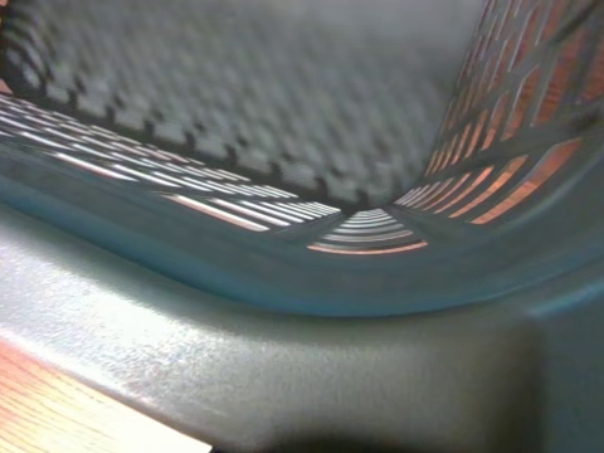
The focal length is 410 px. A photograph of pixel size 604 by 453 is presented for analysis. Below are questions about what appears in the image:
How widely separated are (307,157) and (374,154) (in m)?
0.047

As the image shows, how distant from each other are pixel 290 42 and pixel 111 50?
146 millimetres

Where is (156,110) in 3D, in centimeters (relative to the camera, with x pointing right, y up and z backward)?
(-11.1, 9.0, -31.7)

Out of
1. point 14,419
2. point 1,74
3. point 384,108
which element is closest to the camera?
point 384,108

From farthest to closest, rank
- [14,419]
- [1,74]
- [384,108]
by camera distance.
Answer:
1. [14,419]
2. [1,74]
3. [384,108]

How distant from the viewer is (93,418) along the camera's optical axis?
14.06 inches

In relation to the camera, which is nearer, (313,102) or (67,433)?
(313,102)

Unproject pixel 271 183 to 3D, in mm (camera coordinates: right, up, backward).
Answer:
(-22, 31, -297)

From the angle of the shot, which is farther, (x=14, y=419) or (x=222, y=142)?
(x=14, y=419)

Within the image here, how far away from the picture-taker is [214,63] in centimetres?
30.9

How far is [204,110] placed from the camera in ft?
1.015

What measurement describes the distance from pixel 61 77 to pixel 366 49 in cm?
24.7

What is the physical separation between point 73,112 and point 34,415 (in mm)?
268

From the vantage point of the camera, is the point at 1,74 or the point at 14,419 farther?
the point at 14,419

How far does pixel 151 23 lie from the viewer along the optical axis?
1.054ft

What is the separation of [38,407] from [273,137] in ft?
1.042

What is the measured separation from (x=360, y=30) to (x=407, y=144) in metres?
0.089

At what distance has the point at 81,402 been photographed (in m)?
0.360

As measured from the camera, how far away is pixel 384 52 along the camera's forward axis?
0.931 ft

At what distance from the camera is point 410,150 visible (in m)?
0.278

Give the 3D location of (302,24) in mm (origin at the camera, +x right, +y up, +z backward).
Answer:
(1, 148, -296)

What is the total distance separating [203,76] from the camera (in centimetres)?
31.1

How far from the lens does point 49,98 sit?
0.337 metres
